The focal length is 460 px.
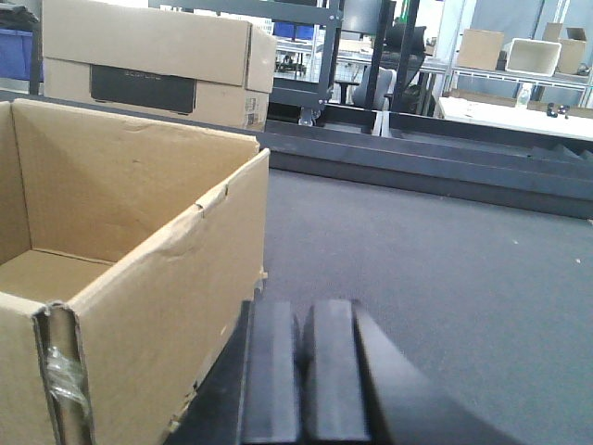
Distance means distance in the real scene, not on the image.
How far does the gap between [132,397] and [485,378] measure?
36.4 centimetres

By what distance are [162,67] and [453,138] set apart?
117.6 cm

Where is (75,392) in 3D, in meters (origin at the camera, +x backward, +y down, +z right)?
(-0.229, 0.092, -0.109)

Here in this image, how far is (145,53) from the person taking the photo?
104.1cm

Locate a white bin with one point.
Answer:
(532, 56)

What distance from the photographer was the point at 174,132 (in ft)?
1.644

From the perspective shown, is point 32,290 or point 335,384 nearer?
point 335,384

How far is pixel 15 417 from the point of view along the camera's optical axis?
9.38 inches

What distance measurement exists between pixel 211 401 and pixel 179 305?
0.260 meters

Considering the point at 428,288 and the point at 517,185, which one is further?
the point at 517,185

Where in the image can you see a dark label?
[145,89]

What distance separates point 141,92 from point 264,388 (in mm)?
1106

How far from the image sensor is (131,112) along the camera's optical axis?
104.4 cm

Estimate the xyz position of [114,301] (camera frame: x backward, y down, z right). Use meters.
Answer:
(-0.241, 0.049, -0.095)

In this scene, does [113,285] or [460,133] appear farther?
[460,133]

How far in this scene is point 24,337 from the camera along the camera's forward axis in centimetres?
21.4

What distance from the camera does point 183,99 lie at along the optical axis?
1070 mm

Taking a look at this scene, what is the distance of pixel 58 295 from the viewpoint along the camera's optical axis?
20.17 inches

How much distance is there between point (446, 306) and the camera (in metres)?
0.595
